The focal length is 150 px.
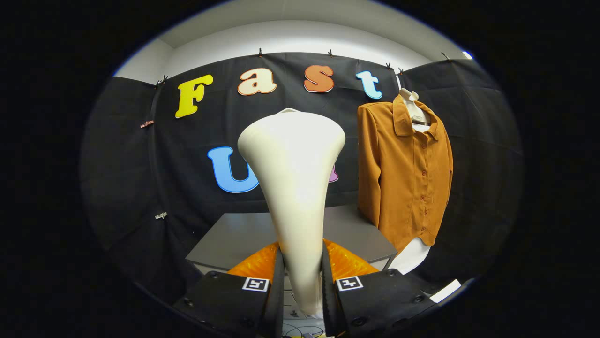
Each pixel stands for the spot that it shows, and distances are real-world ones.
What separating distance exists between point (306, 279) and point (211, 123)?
2.953 feet

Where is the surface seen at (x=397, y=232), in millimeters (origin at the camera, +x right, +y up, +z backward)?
(303, -211, -397)

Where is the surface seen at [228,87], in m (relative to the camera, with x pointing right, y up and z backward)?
(-0.430, 0.584, -0.669)

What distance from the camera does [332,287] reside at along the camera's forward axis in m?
0.062

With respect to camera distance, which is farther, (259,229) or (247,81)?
(247,81)

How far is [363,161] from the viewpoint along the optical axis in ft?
1.352

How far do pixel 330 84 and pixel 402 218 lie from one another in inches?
36.60

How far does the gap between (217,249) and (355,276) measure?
0.385 meters

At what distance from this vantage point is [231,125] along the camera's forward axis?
733 mm

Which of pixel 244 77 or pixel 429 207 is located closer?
pixel 429 207

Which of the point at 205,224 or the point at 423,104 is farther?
the point at 205,224

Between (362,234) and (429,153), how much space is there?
0.374 meters

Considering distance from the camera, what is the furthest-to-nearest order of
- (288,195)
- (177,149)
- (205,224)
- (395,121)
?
(205,224) → (177,149) → (395,121) → (288,195)

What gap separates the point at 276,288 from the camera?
6.2 centimetres

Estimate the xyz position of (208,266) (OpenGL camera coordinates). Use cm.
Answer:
(-22.0, -24.4, -24.2)

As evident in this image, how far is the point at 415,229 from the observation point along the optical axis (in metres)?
0.402

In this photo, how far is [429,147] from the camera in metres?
0.376

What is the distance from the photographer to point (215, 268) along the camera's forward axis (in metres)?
0.242

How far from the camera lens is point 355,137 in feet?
2.985

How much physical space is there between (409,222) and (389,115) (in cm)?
39.5

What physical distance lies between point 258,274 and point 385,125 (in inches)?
17.92

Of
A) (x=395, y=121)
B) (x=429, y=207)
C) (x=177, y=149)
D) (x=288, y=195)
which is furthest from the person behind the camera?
(x=177, y=149)

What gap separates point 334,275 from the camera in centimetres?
7.4
